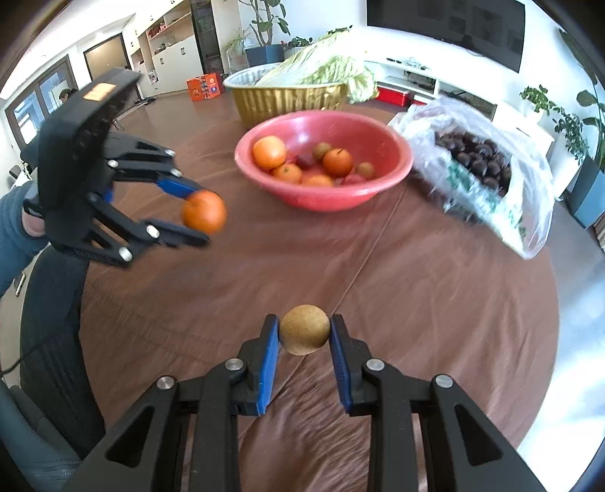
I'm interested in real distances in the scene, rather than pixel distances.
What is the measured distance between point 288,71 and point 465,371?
443mm

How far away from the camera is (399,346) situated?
0.534ft

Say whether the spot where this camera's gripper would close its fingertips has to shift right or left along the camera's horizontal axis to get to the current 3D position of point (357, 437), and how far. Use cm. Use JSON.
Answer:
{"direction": "right", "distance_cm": 3.7}

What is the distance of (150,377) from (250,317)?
0.363 feet

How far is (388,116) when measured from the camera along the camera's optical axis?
40.0 cm

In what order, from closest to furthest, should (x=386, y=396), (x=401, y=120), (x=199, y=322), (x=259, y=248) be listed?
(x=386, y=396)
(x=199, y=322)
(x=259, y=248)
(x=401, y=120)

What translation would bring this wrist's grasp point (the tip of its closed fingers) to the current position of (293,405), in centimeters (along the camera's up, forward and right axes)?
(-6.5, 1.4, -0.8)

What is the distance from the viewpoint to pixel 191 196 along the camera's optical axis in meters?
0.177

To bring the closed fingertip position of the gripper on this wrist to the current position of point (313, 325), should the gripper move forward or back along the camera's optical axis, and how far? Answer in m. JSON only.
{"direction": "back", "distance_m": 0.020}

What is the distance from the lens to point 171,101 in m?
2.460

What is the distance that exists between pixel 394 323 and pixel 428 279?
58mm

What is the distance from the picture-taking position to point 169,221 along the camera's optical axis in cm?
25.5

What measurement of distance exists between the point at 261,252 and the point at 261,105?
254 mm

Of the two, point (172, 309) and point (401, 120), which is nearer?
point (172, 309)

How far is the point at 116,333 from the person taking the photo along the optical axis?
17.4 centimetres

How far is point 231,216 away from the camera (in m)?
0.249

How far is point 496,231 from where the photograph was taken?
0.195 meters

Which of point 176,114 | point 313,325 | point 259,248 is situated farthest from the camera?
point 176,114

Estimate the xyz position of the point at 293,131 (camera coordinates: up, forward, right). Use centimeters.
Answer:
(18.1, 28.4, -1.3)

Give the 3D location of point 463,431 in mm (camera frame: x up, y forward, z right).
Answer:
(-53, 45, 50)

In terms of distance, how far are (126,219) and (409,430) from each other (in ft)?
0.629

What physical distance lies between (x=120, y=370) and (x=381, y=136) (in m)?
0.395

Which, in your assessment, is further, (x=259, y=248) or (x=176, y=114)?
(x=176, y=114)

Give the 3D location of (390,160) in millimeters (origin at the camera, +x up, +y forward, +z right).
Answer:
(118, 236, 101)

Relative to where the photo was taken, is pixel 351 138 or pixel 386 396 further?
pixel 351 138

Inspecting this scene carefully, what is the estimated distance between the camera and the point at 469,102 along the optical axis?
1.199 meters

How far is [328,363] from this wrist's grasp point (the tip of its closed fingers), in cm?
5.2
